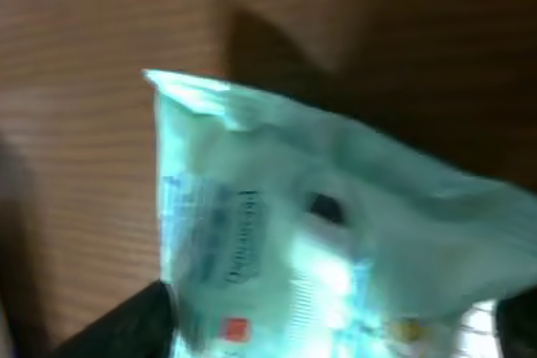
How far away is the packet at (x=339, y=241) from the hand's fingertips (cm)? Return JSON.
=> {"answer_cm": 2.5}
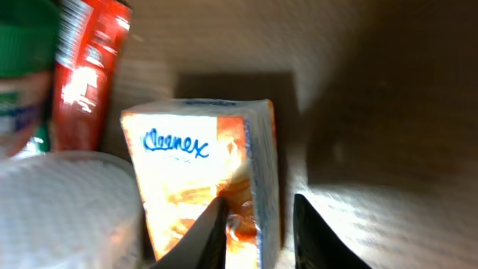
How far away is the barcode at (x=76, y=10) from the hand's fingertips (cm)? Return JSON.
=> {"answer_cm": 12.1}
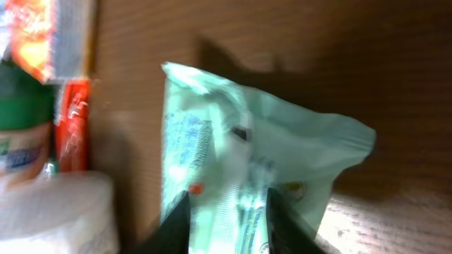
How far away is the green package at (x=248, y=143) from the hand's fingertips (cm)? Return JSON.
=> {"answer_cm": 3.0}
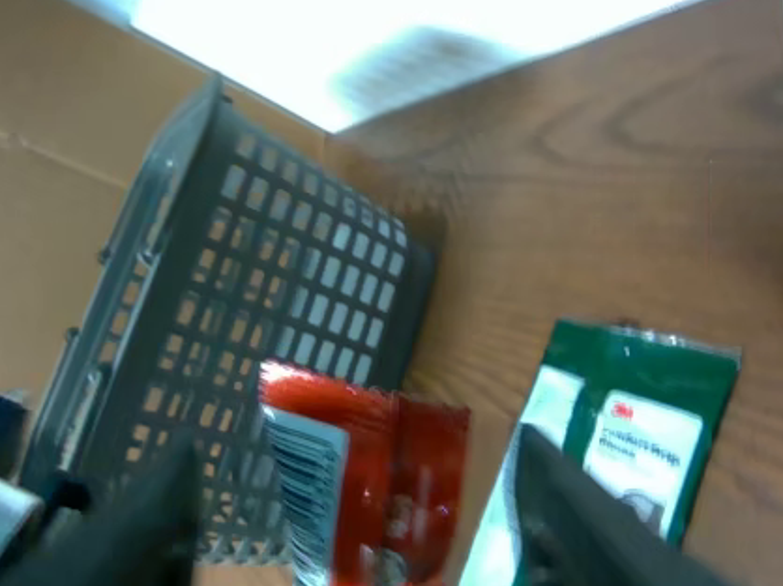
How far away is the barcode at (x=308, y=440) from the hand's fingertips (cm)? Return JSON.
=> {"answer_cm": 1.5}
